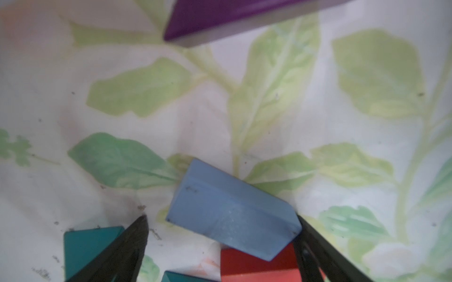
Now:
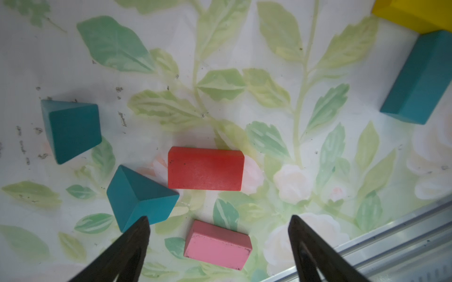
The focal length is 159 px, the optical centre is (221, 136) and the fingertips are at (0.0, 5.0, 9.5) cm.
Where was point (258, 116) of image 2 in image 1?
[338, 200]
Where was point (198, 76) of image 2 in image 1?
[241, 173]
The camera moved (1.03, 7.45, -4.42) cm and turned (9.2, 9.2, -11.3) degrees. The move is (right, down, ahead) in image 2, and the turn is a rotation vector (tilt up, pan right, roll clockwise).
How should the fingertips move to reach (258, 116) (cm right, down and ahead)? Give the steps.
Match in image 1: (338, 200)
Lens distortion: small
With the camera's turn undone = (338, 200) rotated by (-9.2, -9.2, 11.3) degrees = (294, 244)
Disparity in y = 244 − 116 = 128 px
Pixels from centre = 244 − 136 = 108 px
Depth = (focal length × move down − pixels from centre × move ahead) ÷ disparity = (159 × 7.45 − 108 × (-4.42)) ÷ 128 = (1184.55 − (-477.36)) ÷ 128 = 1661.91 ÷ 128 = 13.0 cm
Right of the camera = (x − centre x) × depth ÷ focal length = (258 − 221) × 13.0 ÷ 159 = 3.0 cm
Down from the camera = (y − centre y) × depth ÷ focal length = (116 − 136) × 13.0 ÷ 159 = -1.6 cm
From the fingertips = (right, down, depth) − fingertips = (3.0, -1.6, 13.0) − (0.0, 5.0, 9.5) = (3.0, -6.6, 3.5) cm
Would closing now pinch that exact spot? no
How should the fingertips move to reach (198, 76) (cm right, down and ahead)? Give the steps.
Match in image 1: (241, 173)
Lens distortion: small
With the camera's turn undone = (241, 173) rotated by (-9.2, -9.2, 11.3) degrees = (205, 202)
Disparity in y = 202 − 76 = 126 px
Pixels from centre = 202 − 136 = 66 px
Depth = (focal length × move down − pixels from centre × move ahead) ÷ disparity = (159 × 7.45 − 66 × (-4.42)) ÷ 126 = (1184.55 − (-291.72)) ÷ 126 = 1476.27 ÷ 126 = 11.7 cm
Right of the camera ≈ -1.7 cm
Down from the camera ≈ -4.1 cm
From the fingertips = (right, down, depth) − fingertips = (-1.7, -4.1, 11.7) − (0.0, 5.0, 9.5) = (-1.7, -9.1, 2.2) cm
Would closing now pinch that exact spot? no
